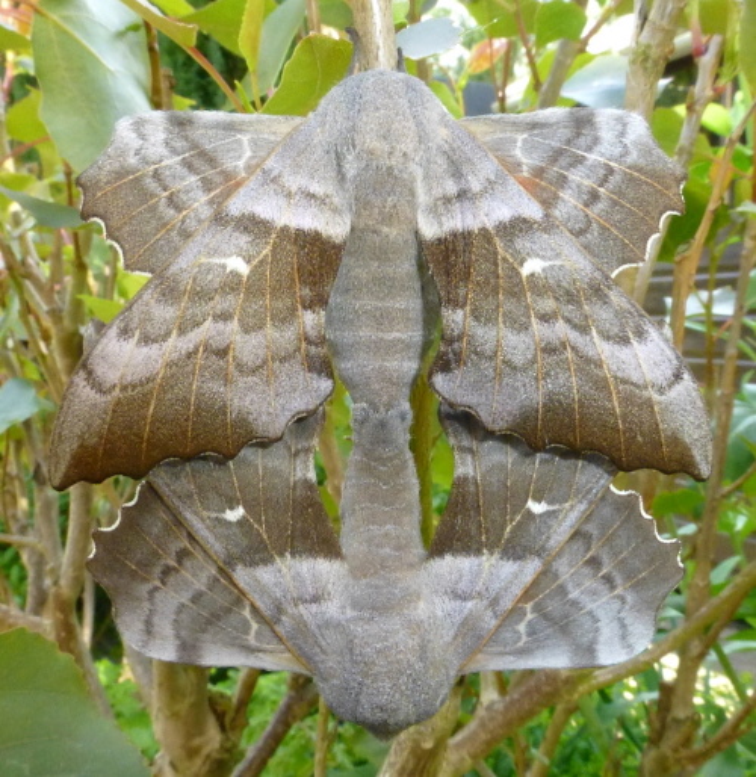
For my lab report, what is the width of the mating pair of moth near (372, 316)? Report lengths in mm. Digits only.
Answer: 58
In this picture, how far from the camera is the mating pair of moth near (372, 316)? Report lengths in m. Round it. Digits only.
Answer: 0.13
